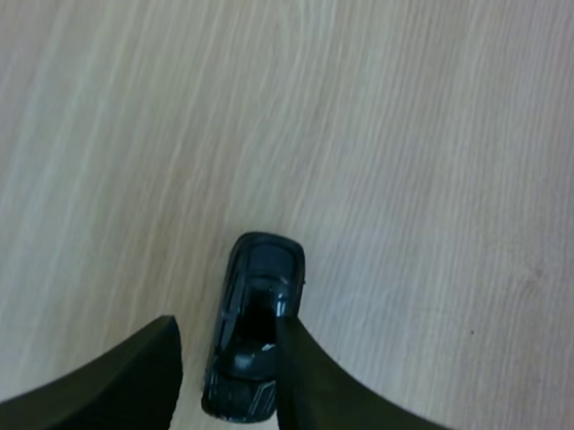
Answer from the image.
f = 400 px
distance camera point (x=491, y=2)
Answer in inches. 7.4 in
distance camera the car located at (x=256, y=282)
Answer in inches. 5.3 in
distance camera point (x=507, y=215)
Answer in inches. 7.2 in
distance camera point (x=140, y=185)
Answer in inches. 5.8 in
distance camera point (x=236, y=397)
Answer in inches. 5.4 in
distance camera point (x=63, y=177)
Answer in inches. 5.6 in
